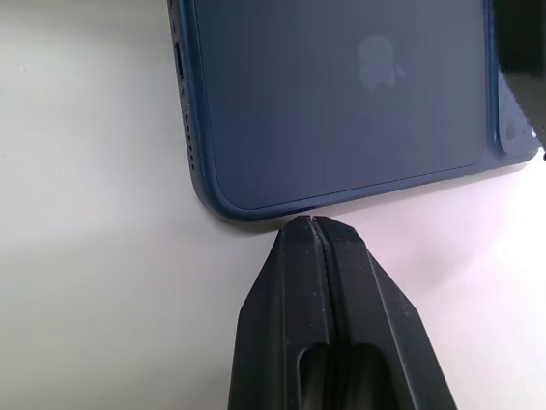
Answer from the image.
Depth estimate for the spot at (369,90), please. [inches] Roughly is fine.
about 4 in

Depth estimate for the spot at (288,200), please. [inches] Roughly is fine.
about 4 in

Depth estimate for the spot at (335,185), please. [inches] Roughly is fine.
about 4 in

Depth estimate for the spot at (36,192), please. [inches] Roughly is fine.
about 3 in

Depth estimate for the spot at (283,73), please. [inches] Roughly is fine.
about 4 in

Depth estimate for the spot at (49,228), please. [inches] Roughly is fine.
about 3 in

